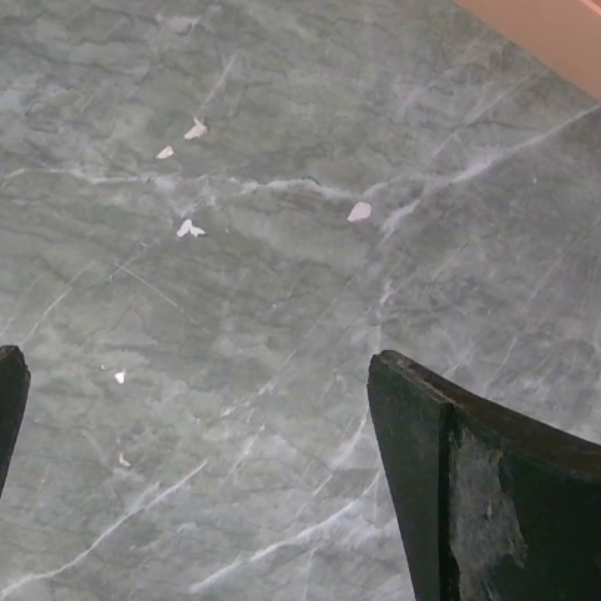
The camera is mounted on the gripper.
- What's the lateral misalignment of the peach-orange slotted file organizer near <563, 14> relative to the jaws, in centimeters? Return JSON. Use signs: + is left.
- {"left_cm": -13.5}
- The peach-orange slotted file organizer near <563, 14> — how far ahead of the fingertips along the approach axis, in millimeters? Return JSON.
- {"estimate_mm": 141}
